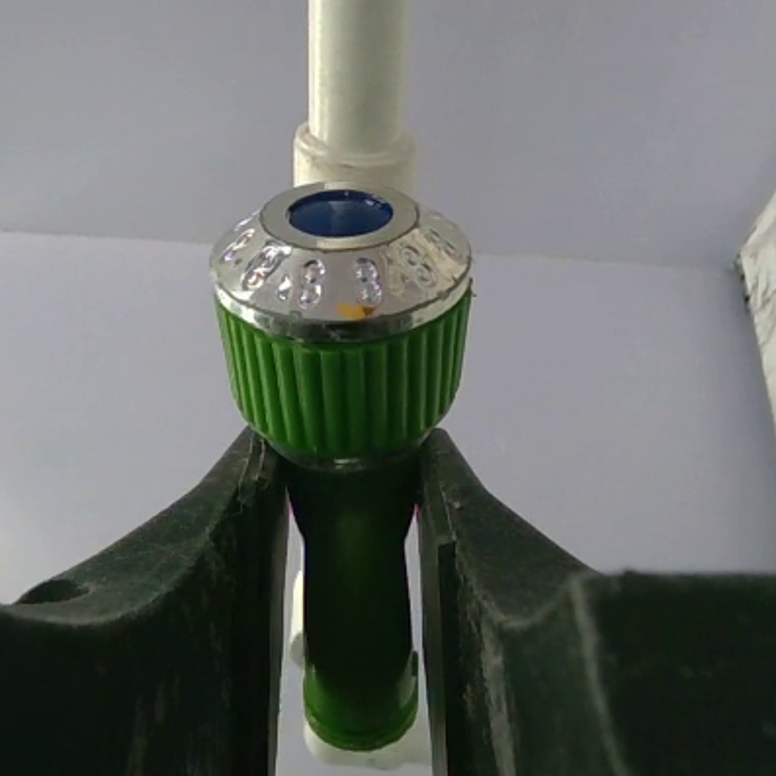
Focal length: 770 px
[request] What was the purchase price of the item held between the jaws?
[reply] The photo cannot show its price.
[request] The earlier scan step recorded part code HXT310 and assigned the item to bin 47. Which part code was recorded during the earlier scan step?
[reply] HXT310
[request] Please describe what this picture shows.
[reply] The picture shows a green object with a ribbed collar and a shiny silver top held between two dark gripper jaws, with a white pipe and a pale wall behind it.
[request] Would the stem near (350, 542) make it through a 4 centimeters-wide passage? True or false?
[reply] True
